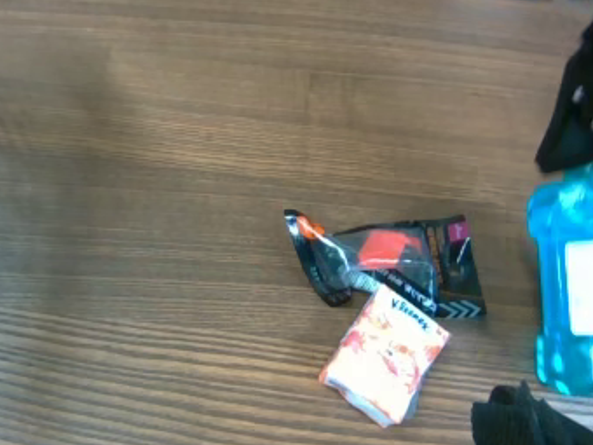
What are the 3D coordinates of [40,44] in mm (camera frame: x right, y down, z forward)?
(-205, -144, 427)

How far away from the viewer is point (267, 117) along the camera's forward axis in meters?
0.448

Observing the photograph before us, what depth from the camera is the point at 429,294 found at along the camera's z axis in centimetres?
39.9

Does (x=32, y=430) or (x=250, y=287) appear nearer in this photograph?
(x=32, y=430)

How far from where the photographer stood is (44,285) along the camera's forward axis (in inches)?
14.08

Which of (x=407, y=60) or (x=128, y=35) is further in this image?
(x=407, y=60)

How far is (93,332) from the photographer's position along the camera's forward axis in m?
0.355

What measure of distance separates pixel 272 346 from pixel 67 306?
0.140 meters

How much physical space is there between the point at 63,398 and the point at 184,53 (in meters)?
0.281

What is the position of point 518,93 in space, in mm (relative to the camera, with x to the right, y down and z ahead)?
(185, -110, 515)

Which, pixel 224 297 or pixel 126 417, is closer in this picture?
pixel 126 417

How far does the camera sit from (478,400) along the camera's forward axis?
0.402 meters

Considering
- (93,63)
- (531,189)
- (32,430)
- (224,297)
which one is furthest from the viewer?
(531,189)

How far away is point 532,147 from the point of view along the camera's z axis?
0.496m

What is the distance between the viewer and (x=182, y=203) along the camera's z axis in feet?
1.325

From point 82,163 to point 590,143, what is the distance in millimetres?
327

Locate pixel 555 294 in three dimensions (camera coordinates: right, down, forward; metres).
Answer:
(0.160, 0.045, 0.388)

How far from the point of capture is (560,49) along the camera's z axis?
54.7cm

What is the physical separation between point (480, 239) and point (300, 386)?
0.586 feet

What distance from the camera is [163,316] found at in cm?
37.0

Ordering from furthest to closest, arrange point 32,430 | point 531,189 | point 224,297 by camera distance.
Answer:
point 531,189
point 224,297
point 32,430

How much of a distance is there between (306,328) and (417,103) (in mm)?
215

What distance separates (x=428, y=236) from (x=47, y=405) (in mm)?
281
